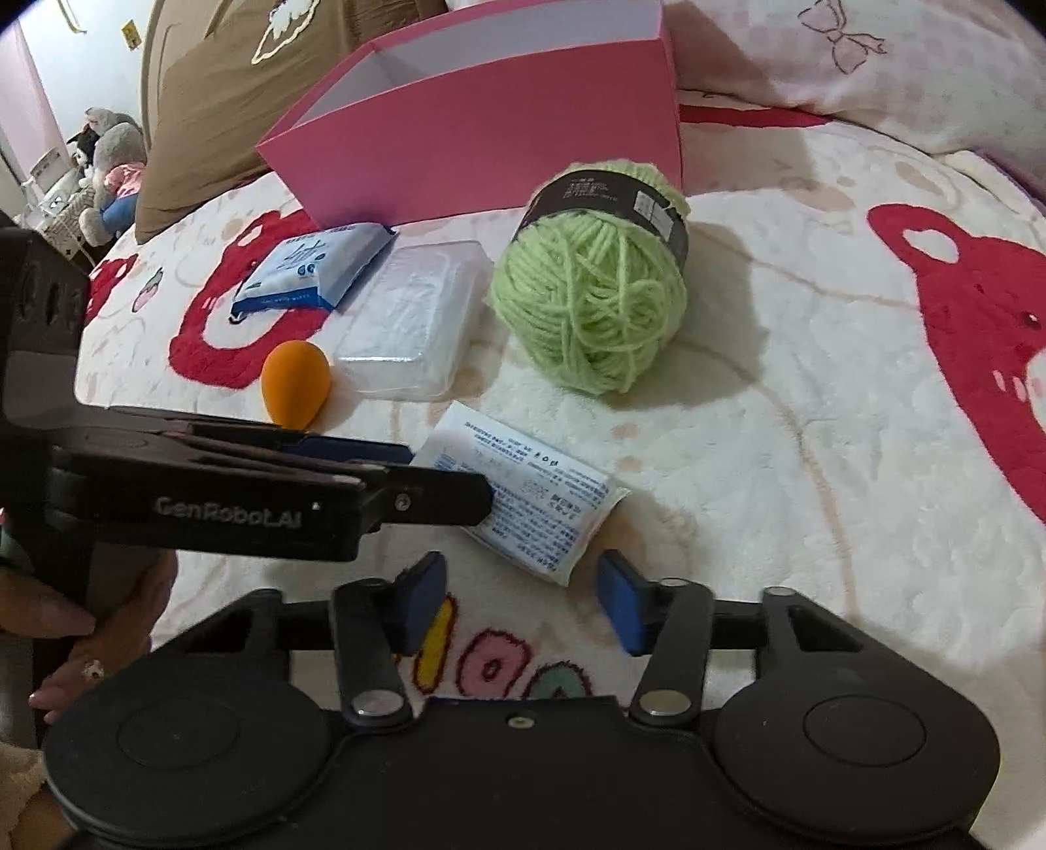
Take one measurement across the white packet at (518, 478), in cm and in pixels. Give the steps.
Real size: about 4.1 cm
Edge pixels: (480, 540), (541, 443)
Size in pixels = sqrt((541 - 480)^2 + (540 - 443)^2) = 115 px
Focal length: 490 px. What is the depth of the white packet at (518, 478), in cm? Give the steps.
Depth = focal length * real size / size in pixels = 490 * 4.1 / 115 = 17.5 cm
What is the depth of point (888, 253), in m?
0.189
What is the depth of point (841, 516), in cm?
14.4
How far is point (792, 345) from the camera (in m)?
0.183
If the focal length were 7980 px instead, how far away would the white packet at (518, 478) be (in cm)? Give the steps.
Depth = focal length * real size / size in pixels = 7980 * 4.1 / 115 = 284.5 cm
